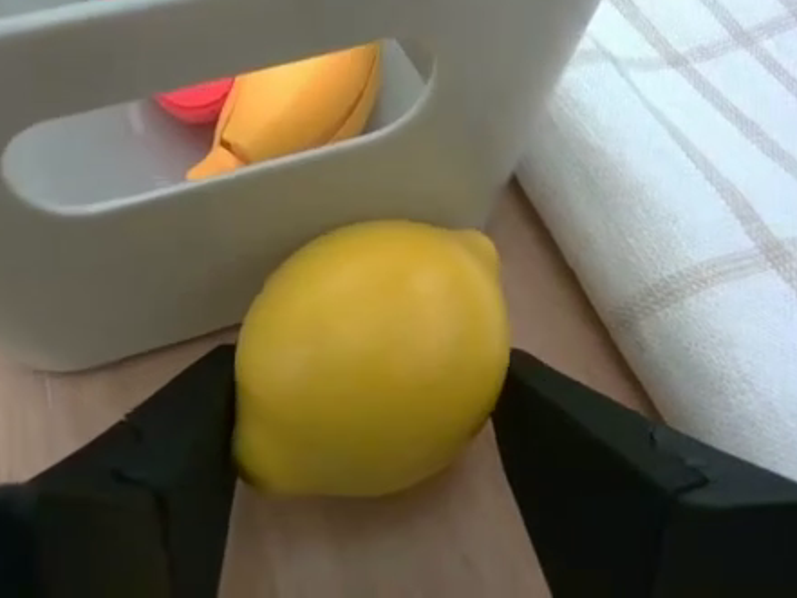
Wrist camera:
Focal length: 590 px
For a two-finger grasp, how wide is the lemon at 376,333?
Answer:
approximately 4.0cm
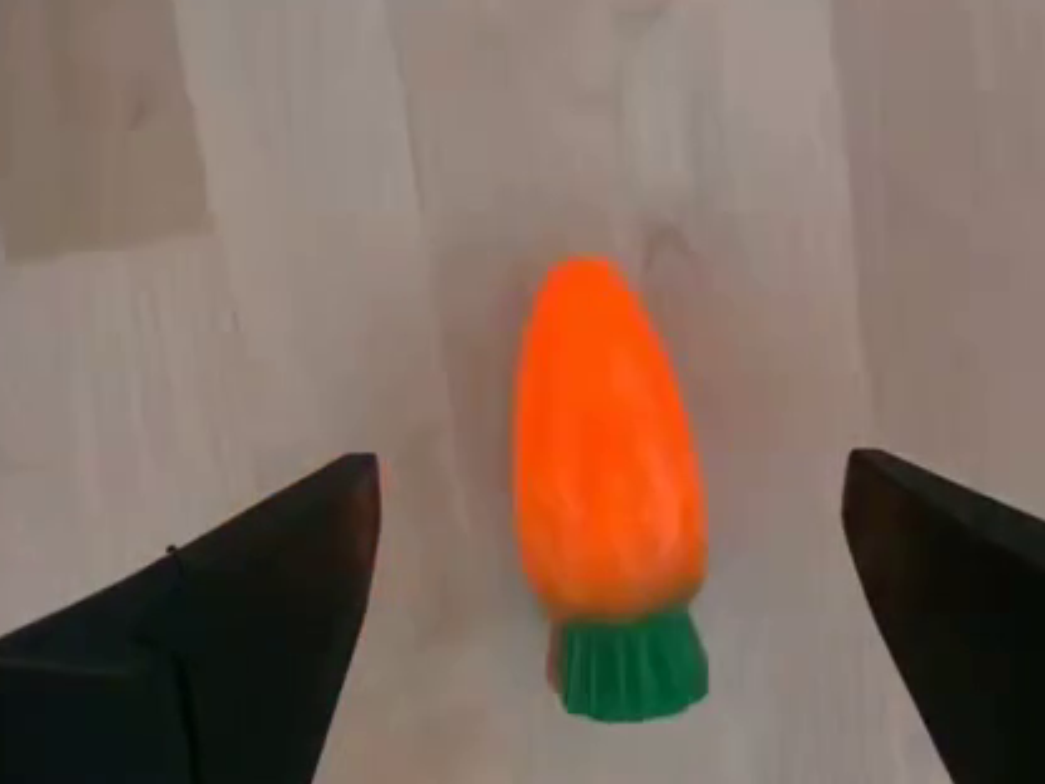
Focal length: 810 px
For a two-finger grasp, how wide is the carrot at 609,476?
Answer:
approximately 3.7cm
